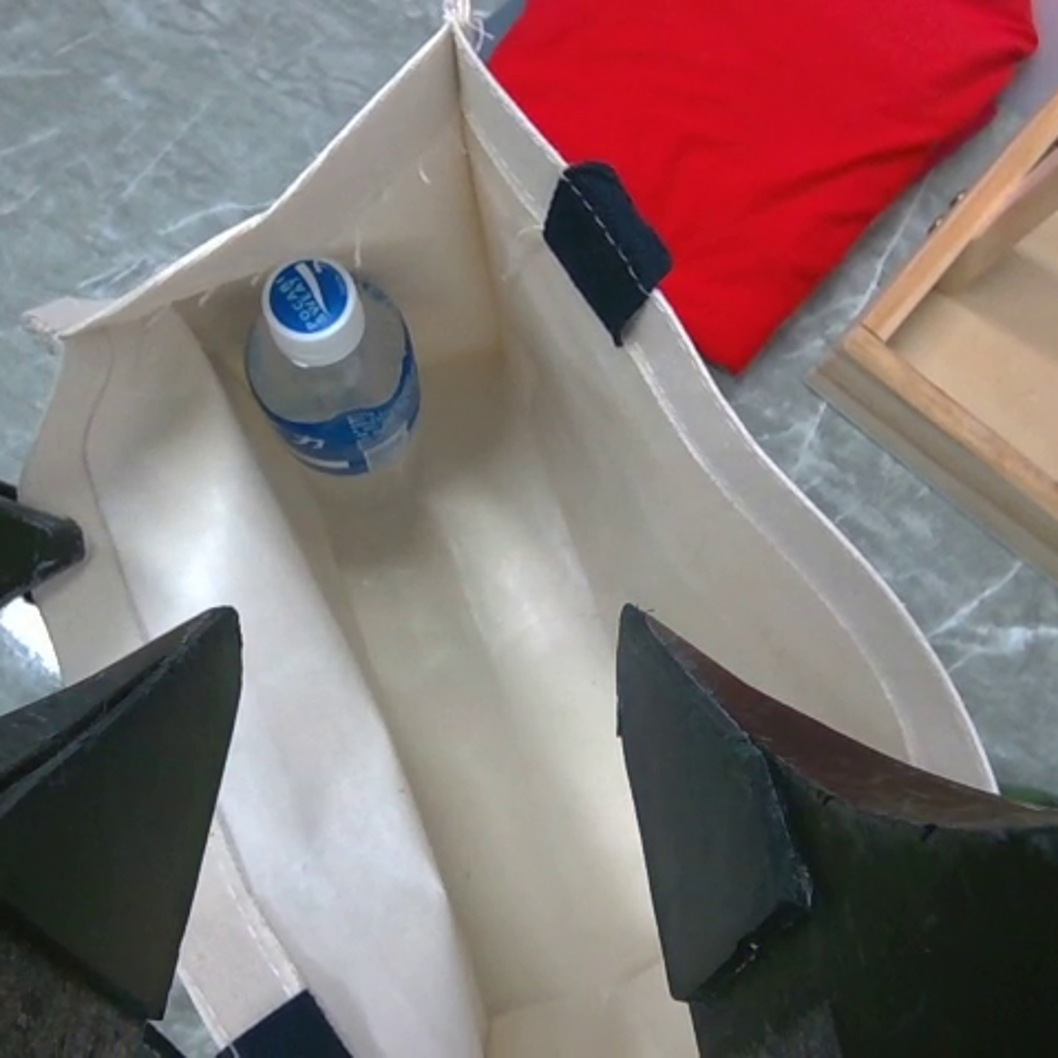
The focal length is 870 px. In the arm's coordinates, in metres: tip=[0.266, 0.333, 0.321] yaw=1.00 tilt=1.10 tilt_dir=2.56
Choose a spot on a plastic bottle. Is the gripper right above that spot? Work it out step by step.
Plastic bottle: pixel (332, 372)
Spot straight below the gripper: (448, 692)
Error right in the image ≈ -0.037 m
Error up in the image ≈ 0.100 m
Image right, in the arm's axes = (cos(yaw), sin(yaw)) = (cos(1.00), sin(1.00)) = (0.540, 0.841)
Image up, in the arm's axes = (-sin(yaw), cos(yaw)) = (-0.841, 0.540)
Move = error right × image right + error up × image up = -0.037 × (0.540, 0.841) + 0.100 × (-0.841, 0.540) = (-0.104, 0.023) m
Target = tip + move = (0.266, 0.333) + (-0.104, 0.023) = (0.162, 0.356) m
Distance to move = √((-0.104)² + 0.023²) = 0.107 m
Lined up (within 0.02 m)? 0.107 ≥ 0.02, so no
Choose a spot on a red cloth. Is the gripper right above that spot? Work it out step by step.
Red cloth: pixel (763, 124)
Spot straight below the gripper: (448, 692)
Error right in the image ≈ 0.168 m
Error up in the image ≈ 0.295 m
Image right, in the arm's axes = (cos(yaw), sin(yaw)) = (cos(1.00), sin(1.00)) = (0.540, 0.841)
Image up, in the arm's axes = (-sin(yaw), cos(yaw)) = (-0.841, 0.540)
Move = error right × image right + error up × image up = 0.168 × (0.540, 0.841) + 0.295 × (-0.841, 0.540) = (-0.157, 0.301) m
Target = tip + move = (0.266, 0.333) + (-0.157, 0.301) = (0.109, 0.634) m
Distance to move = √((-0.157)² + 0.301²) = 0.339 m
Lined up (within 0.02 m)? 0.339 ≥ 0.02, so no
